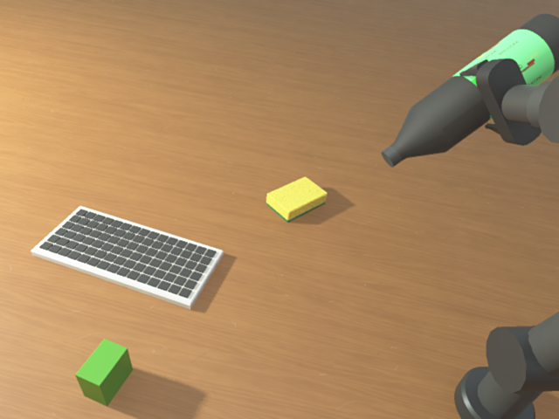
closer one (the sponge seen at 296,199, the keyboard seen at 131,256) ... The keyboard
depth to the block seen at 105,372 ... 54.3 cm
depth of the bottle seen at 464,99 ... 62.2 cm
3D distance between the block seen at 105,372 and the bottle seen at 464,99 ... 61.3 cm
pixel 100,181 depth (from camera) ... 91.5 cm
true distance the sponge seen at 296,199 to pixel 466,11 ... 188.6 cm
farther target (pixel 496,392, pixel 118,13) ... Pixel 118,13
